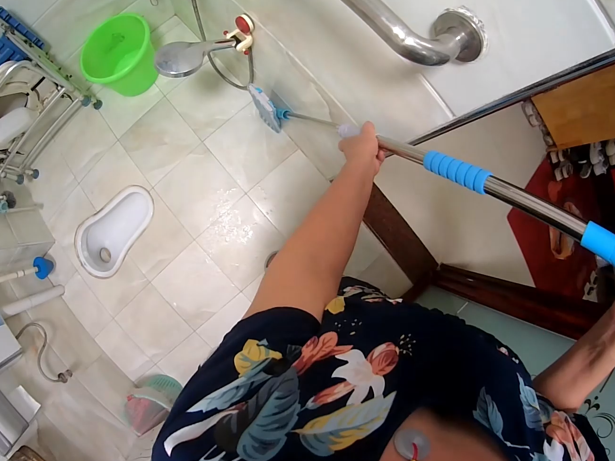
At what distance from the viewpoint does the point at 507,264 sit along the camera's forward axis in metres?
1.515

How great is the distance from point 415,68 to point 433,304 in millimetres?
1116

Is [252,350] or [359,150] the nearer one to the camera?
[252,350]

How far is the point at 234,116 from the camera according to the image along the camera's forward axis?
121.8 centimetres

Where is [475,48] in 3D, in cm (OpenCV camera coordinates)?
(20.0, -20.8, 25.0)

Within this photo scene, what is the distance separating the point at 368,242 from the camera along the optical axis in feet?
4.263

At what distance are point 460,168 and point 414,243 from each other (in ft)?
3.380

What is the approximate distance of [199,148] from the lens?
121.2 centimetres

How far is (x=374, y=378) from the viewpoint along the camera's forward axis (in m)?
0.176

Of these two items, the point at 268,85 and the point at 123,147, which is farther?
the point at 123,147

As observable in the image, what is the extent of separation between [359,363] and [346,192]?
260 millimetres

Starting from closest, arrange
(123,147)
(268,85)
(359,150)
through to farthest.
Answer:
1. (359,150)
2. (268,85)
3. (123,147)

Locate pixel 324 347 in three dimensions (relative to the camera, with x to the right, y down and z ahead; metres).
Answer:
(0.012, 0.081, 0.189)

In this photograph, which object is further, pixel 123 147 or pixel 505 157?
pixel 505 157

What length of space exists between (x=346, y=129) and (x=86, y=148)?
4.271ft

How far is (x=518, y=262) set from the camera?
154.9cm

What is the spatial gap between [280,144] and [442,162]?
37.75 inches

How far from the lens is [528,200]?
0.267 metres

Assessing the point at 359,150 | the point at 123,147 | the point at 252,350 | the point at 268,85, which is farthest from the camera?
the point at 123,147

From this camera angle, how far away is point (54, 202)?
3.530ft

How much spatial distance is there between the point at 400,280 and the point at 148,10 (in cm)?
188.4

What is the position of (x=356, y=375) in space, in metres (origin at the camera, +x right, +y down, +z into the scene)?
(0.032, 0.097, 0.175)

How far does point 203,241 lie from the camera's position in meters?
1.246
